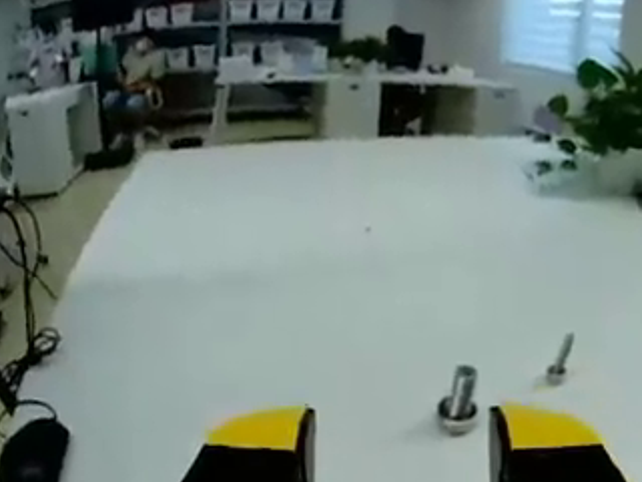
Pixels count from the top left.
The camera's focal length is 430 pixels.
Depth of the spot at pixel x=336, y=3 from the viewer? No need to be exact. approx. 502 cm
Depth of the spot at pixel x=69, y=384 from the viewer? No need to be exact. approx. 39 cm
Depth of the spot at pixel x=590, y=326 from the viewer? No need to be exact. approx. 45 cm
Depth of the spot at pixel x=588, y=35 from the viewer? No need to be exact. approx. 263 cm
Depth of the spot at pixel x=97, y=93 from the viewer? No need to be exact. approx. 356 cm
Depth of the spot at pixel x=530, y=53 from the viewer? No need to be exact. approx. 340 cm
